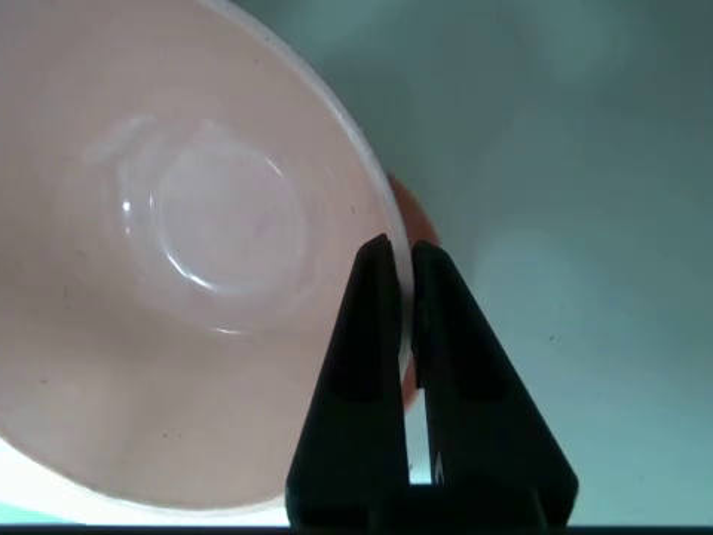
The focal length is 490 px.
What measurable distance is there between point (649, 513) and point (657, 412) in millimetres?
33

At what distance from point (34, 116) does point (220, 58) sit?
0.07m

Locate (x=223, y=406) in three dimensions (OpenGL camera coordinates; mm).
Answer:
(-44, -47, -163)

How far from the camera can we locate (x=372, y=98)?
24.6cm

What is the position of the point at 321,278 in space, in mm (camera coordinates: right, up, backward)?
(-11, -4, -160)

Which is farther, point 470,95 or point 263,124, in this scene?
point 470,95

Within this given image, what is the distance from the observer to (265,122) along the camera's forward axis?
0.15m

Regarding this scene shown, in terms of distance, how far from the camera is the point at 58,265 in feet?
0.55

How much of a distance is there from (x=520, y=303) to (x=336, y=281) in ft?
0.25

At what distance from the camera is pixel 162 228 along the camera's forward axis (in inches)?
6.82

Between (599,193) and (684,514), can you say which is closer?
(684,514)

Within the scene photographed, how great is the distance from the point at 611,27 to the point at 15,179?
0.911 feet

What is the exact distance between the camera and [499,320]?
7.30 inches

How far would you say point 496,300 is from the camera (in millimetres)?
189

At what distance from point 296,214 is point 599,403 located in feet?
0.40

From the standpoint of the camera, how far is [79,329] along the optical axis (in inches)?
6.66

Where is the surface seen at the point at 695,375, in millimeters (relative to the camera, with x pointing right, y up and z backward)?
(119, -38, -166)

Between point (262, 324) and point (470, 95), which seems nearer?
point (262, 324)

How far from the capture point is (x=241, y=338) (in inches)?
6.94

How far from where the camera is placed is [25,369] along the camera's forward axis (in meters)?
0.16

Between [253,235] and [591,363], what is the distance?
12.9cm
